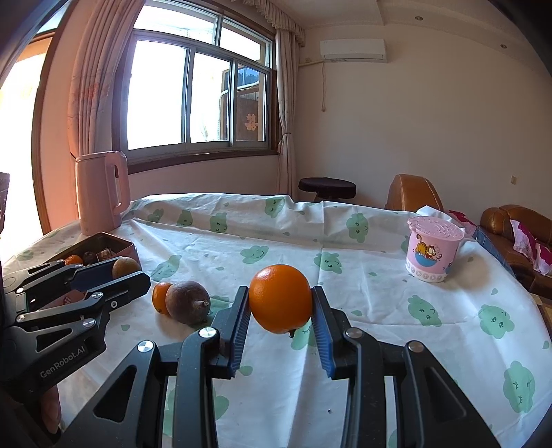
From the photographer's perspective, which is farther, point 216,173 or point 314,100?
point 314,100

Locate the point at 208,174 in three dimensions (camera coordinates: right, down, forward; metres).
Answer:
(-0.560, -0.505, 1.587)

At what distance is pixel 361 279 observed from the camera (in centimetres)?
28.7

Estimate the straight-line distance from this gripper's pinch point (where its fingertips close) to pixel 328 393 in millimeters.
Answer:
101

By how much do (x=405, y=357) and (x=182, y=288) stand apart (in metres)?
0.198

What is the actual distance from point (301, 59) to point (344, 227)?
9.016ft

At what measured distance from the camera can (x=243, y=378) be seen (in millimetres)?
150

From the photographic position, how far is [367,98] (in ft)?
6.092

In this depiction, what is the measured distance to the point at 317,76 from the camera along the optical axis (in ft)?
6.586

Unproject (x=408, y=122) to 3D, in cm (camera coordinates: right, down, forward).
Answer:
(141.8, -125.2, 172.4)

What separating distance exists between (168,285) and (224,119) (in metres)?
1.911

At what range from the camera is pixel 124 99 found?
0.816 metres

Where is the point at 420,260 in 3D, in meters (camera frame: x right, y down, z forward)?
(0.221, 0.036, 0.274)

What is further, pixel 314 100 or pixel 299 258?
pixel 314 100

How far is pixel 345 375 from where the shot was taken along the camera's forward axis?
6.4 cm

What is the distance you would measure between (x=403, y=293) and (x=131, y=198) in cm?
140.5

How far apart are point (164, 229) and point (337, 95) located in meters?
2.472

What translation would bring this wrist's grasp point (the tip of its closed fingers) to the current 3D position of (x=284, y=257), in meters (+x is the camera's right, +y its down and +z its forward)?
(0.009, -0.004, 0.217)

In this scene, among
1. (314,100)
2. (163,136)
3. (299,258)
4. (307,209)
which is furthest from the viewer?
(314,100)

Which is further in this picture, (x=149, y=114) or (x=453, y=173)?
(x=453, y=173)

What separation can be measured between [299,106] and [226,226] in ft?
8.092

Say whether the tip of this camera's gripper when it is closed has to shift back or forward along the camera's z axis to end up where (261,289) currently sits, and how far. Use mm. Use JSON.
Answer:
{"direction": "back", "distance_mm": 24}

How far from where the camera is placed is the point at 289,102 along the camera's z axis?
2018mm

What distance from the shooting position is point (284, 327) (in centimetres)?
10.0

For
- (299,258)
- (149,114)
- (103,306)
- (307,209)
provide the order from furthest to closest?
(149,114) > (307,209) > (299,258) > (103,306)

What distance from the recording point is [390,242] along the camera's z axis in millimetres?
366

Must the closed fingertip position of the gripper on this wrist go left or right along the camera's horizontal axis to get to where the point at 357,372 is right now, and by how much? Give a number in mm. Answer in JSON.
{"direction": "right", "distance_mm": 25}
